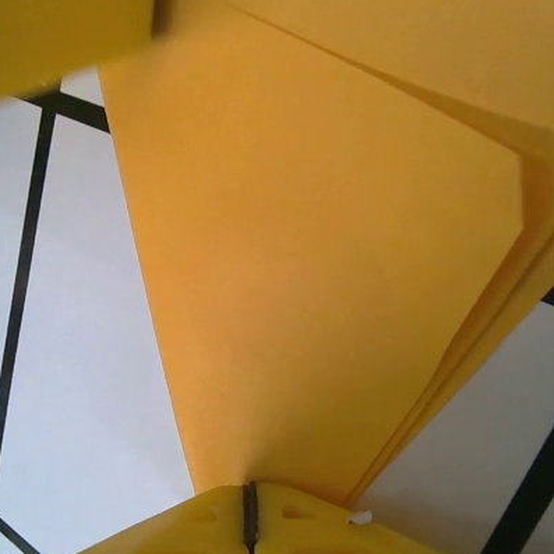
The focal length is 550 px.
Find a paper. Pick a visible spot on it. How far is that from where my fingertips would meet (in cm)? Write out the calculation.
Where the fingertips would meet: pixel (253, 516), depth ≈ 9.3 cm
Paper: pixel (327, 223), depth ≈ 7.8 cm
Ahead = object depth − fingertip depth = 7.8 − 9.3 = -1.5 cm
Right of the fingertips ≈ 1.0 cm
Down from the fingertips ≈ -4.7 cm
Total distance = √(ahead² + right² + down²) = √((-1.5)² + 1.0² + (-4.7)²) = 5.0 cm
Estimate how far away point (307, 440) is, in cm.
8.5
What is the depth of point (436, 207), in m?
0.07
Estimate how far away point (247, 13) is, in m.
0.08
